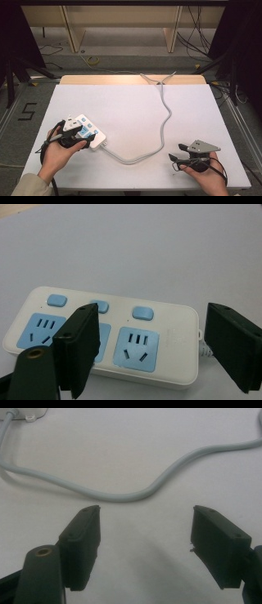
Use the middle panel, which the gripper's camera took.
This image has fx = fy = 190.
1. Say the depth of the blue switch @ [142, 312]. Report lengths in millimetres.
around 168 mm
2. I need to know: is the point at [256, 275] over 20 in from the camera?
no
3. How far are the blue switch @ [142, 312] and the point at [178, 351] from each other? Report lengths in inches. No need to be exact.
around 2 in
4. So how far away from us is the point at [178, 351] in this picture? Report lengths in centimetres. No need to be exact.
around 15 cm
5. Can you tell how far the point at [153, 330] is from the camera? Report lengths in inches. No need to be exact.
around 6 in
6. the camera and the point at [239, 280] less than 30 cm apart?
yes
